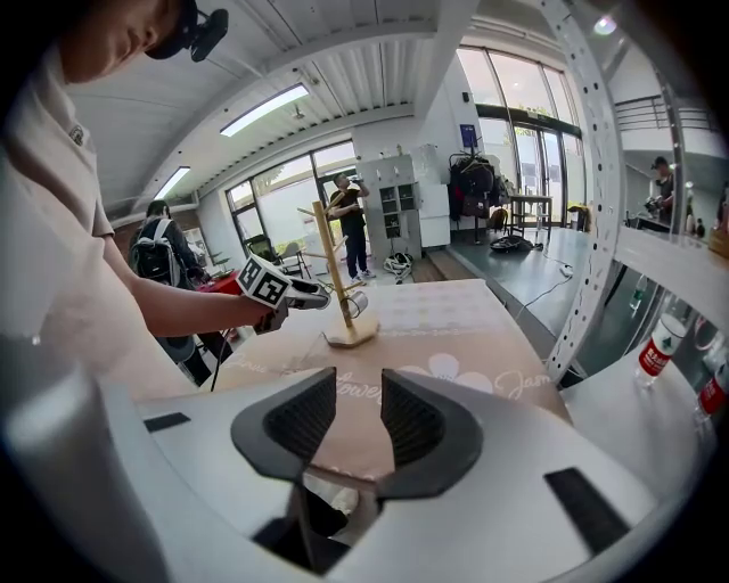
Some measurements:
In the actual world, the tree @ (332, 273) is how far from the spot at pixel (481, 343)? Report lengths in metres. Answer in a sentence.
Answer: The Euclidean distance from the tree @ (332, 273) to the spot at pixel (481, 343) measures 0.38m.
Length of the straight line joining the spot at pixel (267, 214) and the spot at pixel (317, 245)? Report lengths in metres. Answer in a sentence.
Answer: Measured in 3D, the distance from the spot at pixel (267, 214) to the spot at pixel (317, 245) is 1.71m.
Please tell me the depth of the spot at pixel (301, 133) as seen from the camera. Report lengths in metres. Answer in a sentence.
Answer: The distance from the camera to the spot at pixel (301, 133) is 2.59m.
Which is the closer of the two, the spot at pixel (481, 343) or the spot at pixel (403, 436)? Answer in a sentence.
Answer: Between the spot at pixel (403, 436) and the spot at pixel (481, 343), the nearer to the camera turns out to be the spot at pixel (403, 436).
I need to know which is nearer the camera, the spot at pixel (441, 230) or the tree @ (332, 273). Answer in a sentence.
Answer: The nearer to the camera, of the spot at pixel (441, 230) and the tree @ (332, 273), is the tree @ (332, 273).
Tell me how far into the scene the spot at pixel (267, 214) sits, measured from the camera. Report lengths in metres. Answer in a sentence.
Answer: From where the picture was taken, the spot at pixel (267, 214) is about 3.71m away.
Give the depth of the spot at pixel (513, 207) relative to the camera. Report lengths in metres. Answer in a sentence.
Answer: Measured from the camera, the spot at pixel (513, 207) is 2.40m away.
